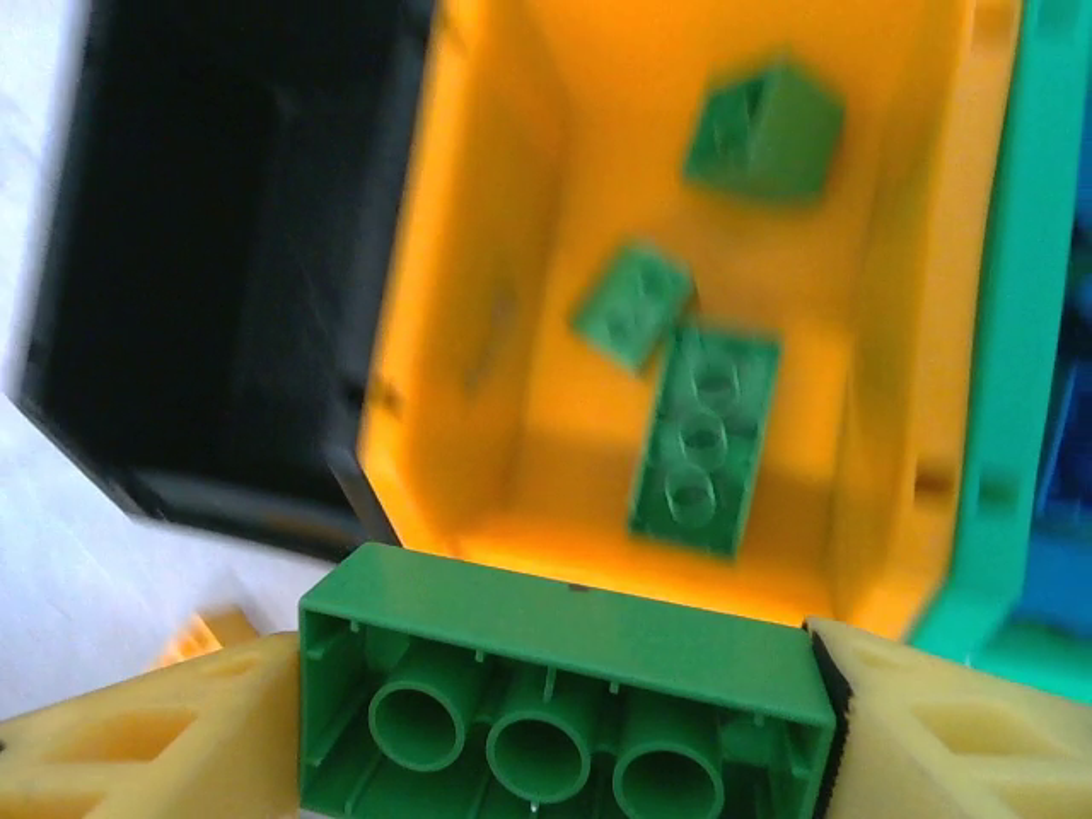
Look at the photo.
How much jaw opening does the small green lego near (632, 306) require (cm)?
2.6 cm
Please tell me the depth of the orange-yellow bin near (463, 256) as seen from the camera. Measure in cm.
16.7 cm
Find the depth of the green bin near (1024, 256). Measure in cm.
11.9 cm
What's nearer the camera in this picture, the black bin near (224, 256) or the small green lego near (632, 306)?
the small green lego
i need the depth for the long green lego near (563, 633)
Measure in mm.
80 mm
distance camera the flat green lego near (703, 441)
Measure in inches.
7.4 in
